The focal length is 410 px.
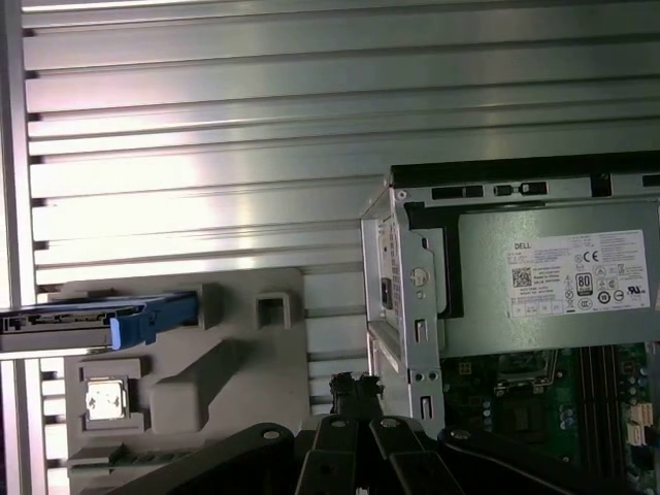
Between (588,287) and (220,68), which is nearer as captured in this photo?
(588,287)

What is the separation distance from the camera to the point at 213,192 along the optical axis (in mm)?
373

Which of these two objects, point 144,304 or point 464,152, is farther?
point 464,152

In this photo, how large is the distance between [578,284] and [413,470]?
179mm

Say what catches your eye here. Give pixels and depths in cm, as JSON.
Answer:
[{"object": "pale grey moulded plastic fixture", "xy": [238, 352], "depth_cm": 36.3}, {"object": "small square silver chip", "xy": [104, 396], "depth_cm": 34.7}, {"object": "ribbed aluminium desk", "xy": [310, 103], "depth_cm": 37.6}]

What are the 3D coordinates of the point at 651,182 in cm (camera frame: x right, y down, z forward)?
(16.8, -3.7, 21.1)

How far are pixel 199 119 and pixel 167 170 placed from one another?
0.184ft

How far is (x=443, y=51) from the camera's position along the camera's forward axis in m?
0.379

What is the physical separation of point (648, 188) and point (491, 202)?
0.275 ft

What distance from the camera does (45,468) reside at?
1.198 feet

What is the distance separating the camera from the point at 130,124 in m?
0.374

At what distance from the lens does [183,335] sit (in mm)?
362

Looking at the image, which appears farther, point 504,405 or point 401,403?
point 504,405

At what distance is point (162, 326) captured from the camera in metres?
0.259

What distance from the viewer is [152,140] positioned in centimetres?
37.4

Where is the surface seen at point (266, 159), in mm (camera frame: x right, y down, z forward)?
(-58, -86, 375)

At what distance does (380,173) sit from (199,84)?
18.7cm

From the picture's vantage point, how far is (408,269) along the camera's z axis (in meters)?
0.202
